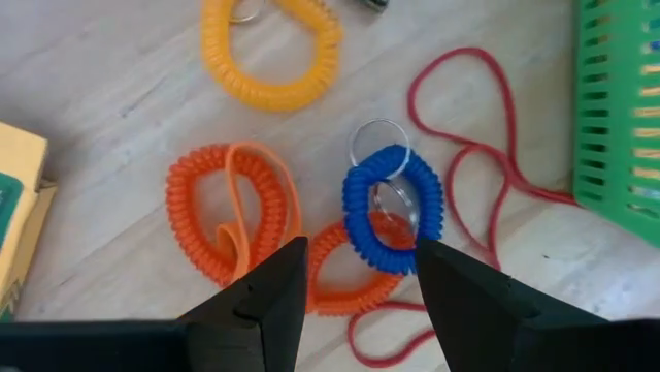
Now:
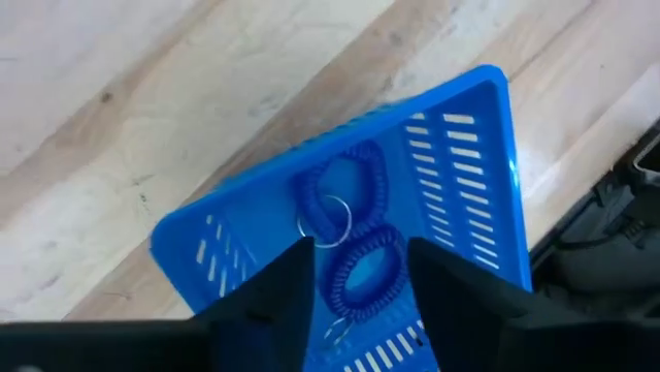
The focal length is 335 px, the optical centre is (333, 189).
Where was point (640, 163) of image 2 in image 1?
out of view
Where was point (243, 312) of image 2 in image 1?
on the gripper
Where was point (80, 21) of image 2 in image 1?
out of view
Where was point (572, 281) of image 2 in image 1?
out of view
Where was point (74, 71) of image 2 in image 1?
out of view
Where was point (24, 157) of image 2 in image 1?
out of view
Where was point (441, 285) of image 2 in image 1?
on the gripper
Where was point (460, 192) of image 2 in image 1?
out of view
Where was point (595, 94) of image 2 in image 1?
out of view
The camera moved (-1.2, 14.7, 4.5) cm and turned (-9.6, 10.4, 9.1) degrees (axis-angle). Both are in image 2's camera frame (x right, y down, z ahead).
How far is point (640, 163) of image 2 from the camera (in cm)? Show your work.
Match in image 1: out of view, so can't triangulate
Estimated depth ≈ 21.7 cm
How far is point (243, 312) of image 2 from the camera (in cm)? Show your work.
Match in image 1: it moves with the camera, so can't triangulate
Estimated depth ≈ 6.0 cm
